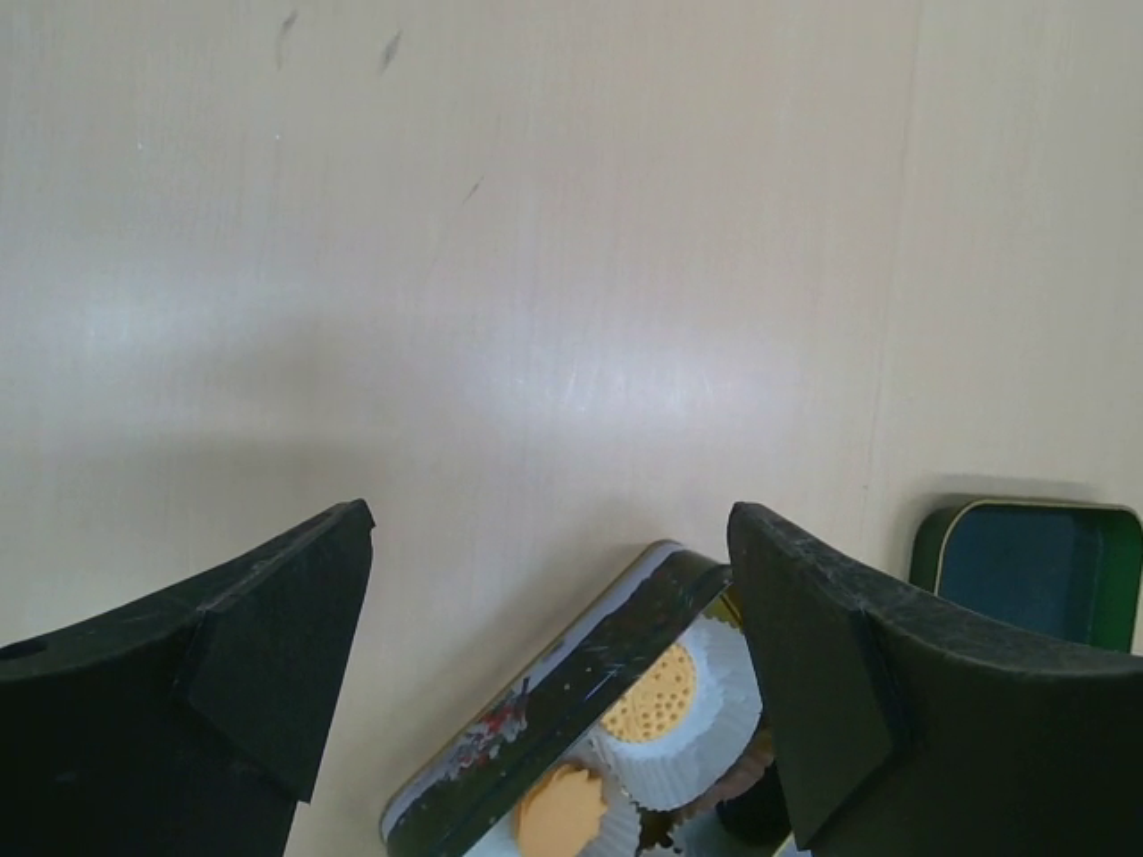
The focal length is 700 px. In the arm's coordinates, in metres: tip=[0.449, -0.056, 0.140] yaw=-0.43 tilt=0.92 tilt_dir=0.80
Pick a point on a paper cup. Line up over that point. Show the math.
Paper cup: pixel (665, 772)
Spot straight below the gripper: (429, 471)
Offset right in the picture ~ 0.100 m
Offset up in the picture ~ -0.136 m
Picture right, in the arm's axes = (cos(yaw), sin(yaw)) = (cos(-0.43), sin(-0.43)) = (0.909, -0.417)
Picture up, in the arm's axes = (-sin(yaw), cos(yaw)) = (0.417, 0.909)
Move = offset right * picture right + offset up * picture up = 0.100 * (0.909, -0.417) + (-0.136) * (0.417, 0.909) = (0.034, -0.165) m
Target = tip + move = (0.449, -0.056) + (0.034, -0.165) = (0.483, -0.221) m
Length of the move = sqrt(0.034**2 + (-0.165)**2) = 0.168 m
Lined up before moving (within 0.02 m)? 0.168 >= 0.02, so no
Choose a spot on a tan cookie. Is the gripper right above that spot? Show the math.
Tan cookie: pixel (661, 697)
Spot straight below the gripper: (429, 471)
Offset right in the picture ~ 0.095 m
Offset up in the picture ~ -0.099 m
Picture right, in the arm's axes = (cos(yaw), sin(yaw)) = (cos(-0.43), sin(-0.43)) = (0.909, -0.417)
Picture up, in the arm's axes = (-sin(yaw), cos(yaw)) = (0.417, 0.909)
Move = offset right * picture right + offset up * picture up = 0.095 * (0.909, -0.417) + (-0.099) * (0.417, 0.909) = (0.045, -0.130) m
Target = tip + move = (0.449, -0.056) + (0.045, -0.130) = (0.494, -0.186) m
Length of the move = sqrt(0.045**2 + (-0.130)**2) = 0.138 m
Lined up (within 0.02 m)? 0.138 >= 0.02, so no
